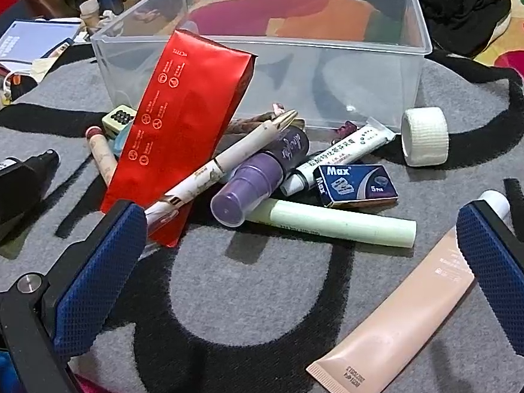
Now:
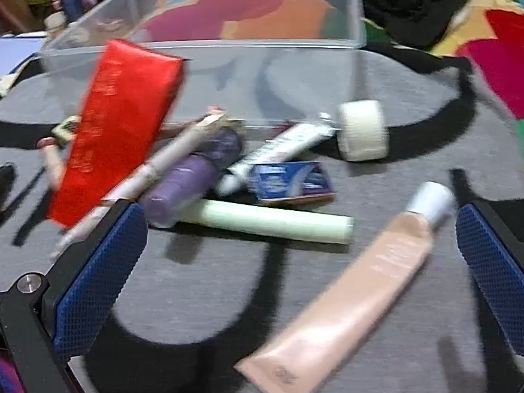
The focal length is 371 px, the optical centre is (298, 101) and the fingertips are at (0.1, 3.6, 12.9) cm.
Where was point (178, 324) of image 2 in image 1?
[241, 325]
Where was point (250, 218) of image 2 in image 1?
[317, 219]
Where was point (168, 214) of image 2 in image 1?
[237, 213]
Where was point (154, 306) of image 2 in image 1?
[214, 306]
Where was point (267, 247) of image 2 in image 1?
[331, 248]
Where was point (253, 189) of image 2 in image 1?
[322, 190]
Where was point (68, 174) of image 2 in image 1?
[122, 166]
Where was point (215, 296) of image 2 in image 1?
[280, 297]
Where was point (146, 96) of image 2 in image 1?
[213, 91]
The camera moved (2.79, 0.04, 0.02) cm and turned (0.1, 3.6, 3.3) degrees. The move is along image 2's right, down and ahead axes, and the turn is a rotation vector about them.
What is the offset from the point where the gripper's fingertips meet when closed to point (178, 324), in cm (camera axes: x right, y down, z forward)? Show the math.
In image 1: (241, 325)
Lens distortion: too large to triangulate
Estimated depth ≈ 15.1 cm
Right of the camera ≈ -5.9 cm
Down from the camera ≈ 10.9 cm
From the fingertips = (right, down, depth) - fingertips = (-5.9, 10.9, 15.1) - (0.1, 3.6, 12.9) = (-6.0, 7.3, 2.2) cm
If I closed now, would that point be between the fingertips? no
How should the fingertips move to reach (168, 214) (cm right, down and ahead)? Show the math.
In image 1: (237, 213)
Lens distortion: too large to triangulate
Estimated depth ≈ 17.0 cm
Right of the camera ≈ -6.4 cm
Down from the camera ≈ 5.6 cm
From the fingertips = (right, down, depth) - fingertips = (-6.4, 5.6, 17.0) - (0.1, 3.6, 12.9) = (-6.5, 2.0, 4.1) cm
If I closed now, would that point be between the fingertips? no
